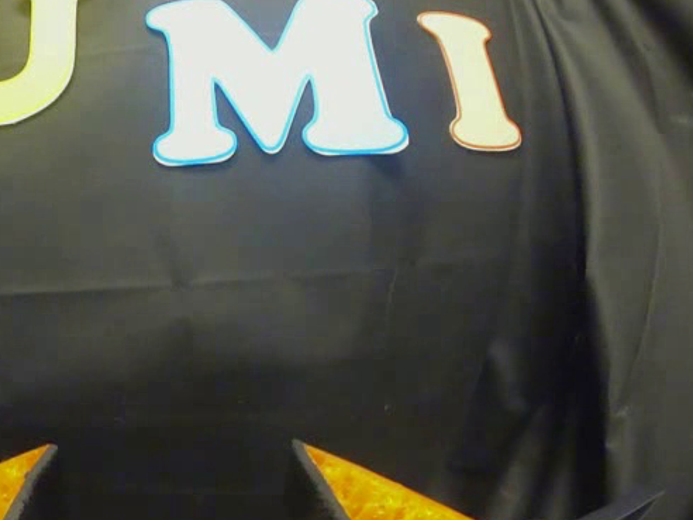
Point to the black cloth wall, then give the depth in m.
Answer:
(142, 314), 0.575 m

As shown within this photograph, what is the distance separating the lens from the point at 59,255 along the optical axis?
0.536 meters

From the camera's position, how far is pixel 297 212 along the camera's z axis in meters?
0.634

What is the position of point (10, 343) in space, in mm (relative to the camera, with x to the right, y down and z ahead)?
(-464, 137, 513)

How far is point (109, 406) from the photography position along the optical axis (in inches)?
22.26

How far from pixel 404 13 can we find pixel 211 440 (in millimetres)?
858

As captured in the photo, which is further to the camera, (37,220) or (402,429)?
(402,429)

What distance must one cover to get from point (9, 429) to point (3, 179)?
44.4 centimetres

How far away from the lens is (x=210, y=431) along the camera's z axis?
617 mm

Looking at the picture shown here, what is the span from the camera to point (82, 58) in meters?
0.534

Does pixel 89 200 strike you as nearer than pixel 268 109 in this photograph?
Yes

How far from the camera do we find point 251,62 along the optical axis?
60.1cm

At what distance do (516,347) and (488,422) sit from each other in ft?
0.581

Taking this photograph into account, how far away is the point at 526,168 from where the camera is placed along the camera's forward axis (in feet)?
2.625

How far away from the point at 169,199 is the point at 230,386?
31.5 cm

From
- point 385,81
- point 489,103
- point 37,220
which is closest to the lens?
point 37,220

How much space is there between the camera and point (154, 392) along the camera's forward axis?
0.585m

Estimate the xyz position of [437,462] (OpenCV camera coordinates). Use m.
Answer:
(0.203, 0.425, 0.796)
